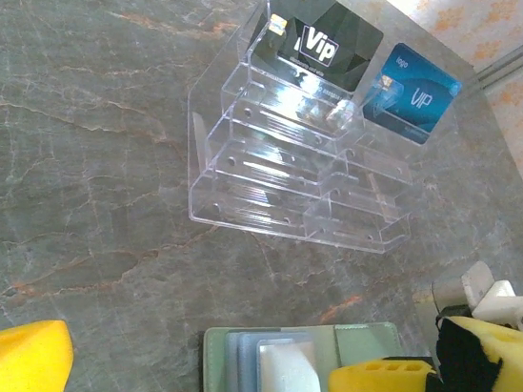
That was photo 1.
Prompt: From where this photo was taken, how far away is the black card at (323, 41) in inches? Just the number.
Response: 9.4

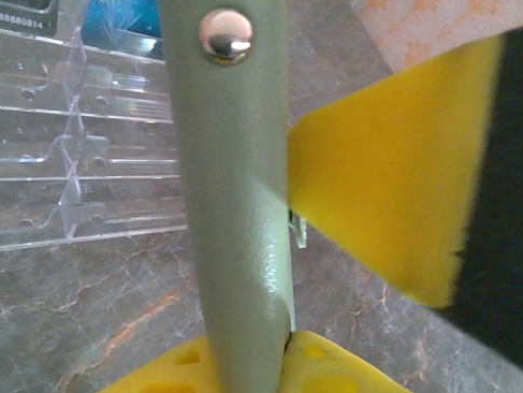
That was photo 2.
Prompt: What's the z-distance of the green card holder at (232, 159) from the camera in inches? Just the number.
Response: 2.2

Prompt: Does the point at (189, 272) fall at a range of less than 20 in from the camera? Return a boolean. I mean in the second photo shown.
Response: true

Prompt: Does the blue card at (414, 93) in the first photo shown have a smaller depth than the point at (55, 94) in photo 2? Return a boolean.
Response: false

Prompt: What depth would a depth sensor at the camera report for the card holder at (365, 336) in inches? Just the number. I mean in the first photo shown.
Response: 11.2

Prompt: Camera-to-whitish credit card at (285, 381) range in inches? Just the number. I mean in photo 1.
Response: 8.8

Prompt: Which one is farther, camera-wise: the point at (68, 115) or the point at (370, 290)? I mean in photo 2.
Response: point at (370, 290)

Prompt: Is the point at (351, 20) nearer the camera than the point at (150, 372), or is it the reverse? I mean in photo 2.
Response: point at (150, 372)

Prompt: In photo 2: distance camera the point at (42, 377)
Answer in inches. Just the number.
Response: 7.2

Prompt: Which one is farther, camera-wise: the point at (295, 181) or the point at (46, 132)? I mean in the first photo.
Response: point at (295, 181)

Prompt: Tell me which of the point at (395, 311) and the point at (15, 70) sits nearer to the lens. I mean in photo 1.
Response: point at (15, 70)

